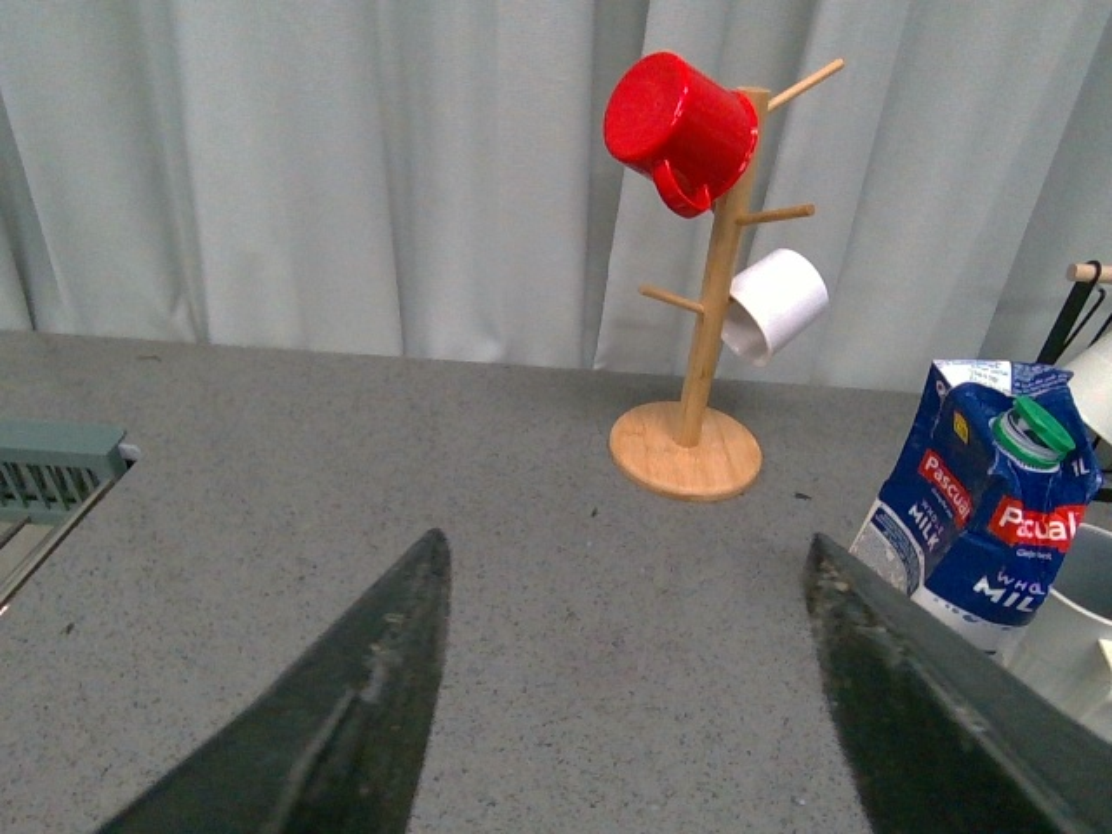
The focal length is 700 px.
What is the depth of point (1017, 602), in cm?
31.0
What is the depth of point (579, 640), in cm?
43.2
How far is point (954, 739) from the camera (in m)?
0.067
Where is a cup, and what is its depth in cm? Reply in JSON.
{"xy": [681, 129], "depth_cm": 39.5}
